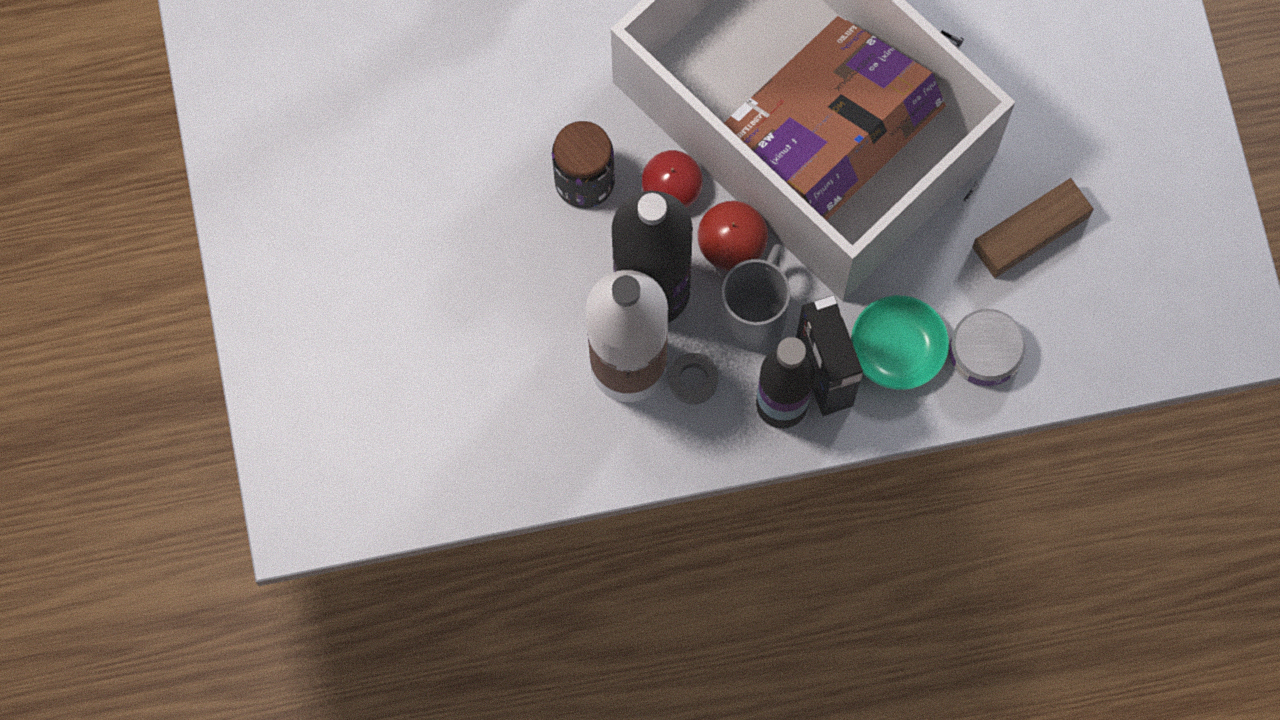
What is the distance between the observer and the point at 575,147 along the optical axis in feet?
10.391

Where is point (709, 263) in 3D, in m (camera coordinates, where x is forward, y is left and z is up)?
(3.256, -0.081, 0.112)

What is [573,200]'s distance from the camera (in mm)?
3247

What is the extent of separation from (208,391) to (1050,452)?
3.862 ft

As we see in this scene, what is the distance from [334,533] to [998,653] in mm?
1072

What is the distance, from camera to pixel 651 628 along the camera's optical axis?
12.561 feet

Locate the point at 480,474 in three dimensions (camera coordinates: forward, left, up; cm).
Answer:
(319.3, 18.2, -13.1)

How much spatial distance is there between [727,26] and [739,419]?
48.0cm

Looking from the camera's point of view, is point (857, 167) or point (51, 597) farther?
point (51, 597)

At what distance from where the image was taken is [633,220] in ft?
9.775

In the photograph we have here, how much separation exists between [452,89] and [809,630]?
972mm

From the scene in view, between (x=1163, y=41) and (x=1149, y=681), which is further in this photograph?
(x=1149, y=681)

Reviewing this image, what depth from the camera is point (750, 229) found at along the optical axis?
319.2cm

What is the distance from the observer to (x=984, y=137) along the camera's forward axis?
3.145 m

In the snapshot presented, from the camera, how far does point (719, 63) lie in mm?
3317

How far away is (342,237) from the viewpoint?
326.7 centimetres
